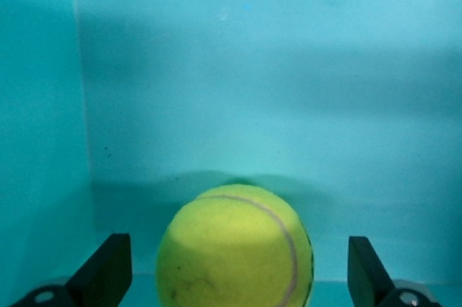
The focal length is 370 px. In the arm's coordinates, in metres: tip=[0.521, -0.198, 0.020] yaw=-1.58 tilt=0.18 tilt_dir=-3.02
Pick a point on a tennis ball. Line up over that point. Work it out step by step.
Tennis ball: pixel (236, 260)
Spot straight below the gripper: (242, 245)
Offset right in the image ≈ -0.001 m
Offset up in the image ≈ 0.011 m (as if seen from straight overhead; perspective puts the point's pixel below the landing spot)
Image right, in the arm's axes = (cos(yaw), sin(yaw)) = (cos(-1.58), sin(-1.58)) = (-0.009, -1.000)
Image up, in the arm's axes = (-sin(yaw), cos(yaw)) = (1.000, -0.009)
Move = offset right × image right + offset up × image up = -0.001 × (-0.009, -1.000) + 0.011 × (1.000, -0.009) = (0.011, 0.001) m
Goal = tip + move = (0.521, -0.198) + (0.011, 0.001) = (0.532, -0.197) m
Distance to move = √(0.011² + 0.001²) = 0.011 m
Lined up already (within 0.02 m)? 0.011 < 0.02, so yes
